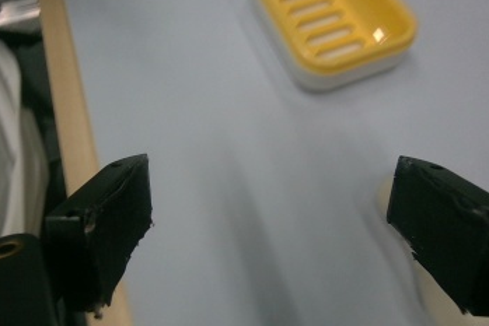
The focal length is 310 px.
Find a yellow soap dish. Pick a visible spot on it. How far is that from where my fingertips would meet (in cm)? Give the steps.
Where the fingertips would meet: at (263, 175), depth: about 11.2 cm
Yellow soap dish: at (343, 30), depth: about 25.4 cm
Forward = object depth - fingertip depth = 25.4 - 11.2 = 14.2 cm
Right of the fingertips: about 7.9 cm
Down from the fingertips: about -11.4 cm
Total distance = sqrt(forward^2 + right^2 + down^2) = sqrt(14.2^2 + 7.9^2 + (-11.4)^2) = 19.8 cm
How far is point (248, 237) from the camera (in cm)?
19.8
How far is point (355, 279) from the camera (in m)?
0.187
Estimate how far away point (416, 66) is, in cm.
24.8
